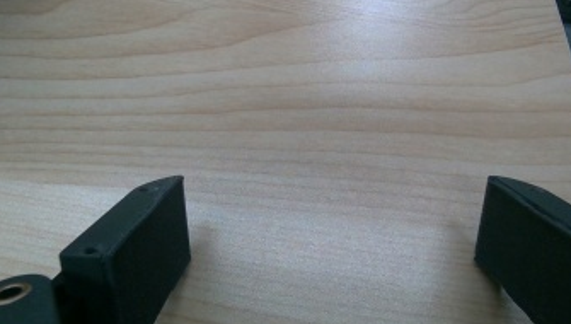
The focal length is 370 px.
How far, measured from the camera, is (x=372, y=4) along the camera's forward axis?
0.509 ft

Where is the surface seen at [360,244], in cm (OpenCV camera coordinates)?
(2.1, 2.4, 10.4)

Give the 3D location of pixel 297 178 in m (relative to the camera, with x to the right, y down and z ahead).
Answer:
(0.004, 0.005, 0.115)

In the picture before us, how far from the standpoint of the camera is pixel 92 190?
116mm

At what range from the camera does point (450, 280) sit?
98mm

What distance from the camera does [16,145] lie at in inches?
4.92

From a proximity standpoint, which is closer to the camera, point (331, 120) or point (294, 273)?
point (294, 273)

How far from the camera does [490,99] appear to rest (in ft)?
0.42

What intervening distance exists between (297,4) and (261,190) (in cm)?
8.7

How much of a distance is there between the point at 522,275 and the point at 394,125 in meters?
0.06

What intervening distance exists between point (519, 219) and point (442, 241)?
32mm

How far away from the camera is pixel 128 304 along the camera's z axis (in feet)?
0.21

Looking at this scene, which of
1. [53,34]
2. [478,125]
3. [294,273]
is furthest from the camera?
[53,34]

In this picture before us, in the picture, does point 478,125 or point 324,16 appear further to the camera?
point 324,16

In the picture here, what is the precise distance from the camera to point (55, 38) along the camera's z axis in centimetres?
15.0

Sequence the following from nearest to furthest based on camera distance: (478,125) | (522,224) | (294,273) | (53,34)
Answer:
1. (522,224)
2. (294,273)
3. (478,125)
4. (53,34)

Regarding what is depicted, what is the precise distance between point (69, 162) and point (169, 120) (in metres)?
0.03

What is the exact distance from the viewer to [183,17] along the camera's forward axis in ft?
0.51

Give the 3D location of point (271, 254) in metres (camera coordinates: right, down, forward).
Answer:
(-0.004, 0.026, 0.103)

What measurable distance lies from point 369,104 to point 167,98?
0.07 m

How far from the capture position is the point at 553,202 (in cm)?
7.2

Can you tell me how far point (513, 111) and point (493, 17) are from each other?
49 mm

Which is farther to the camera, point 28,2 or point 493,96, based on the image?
point 28,2
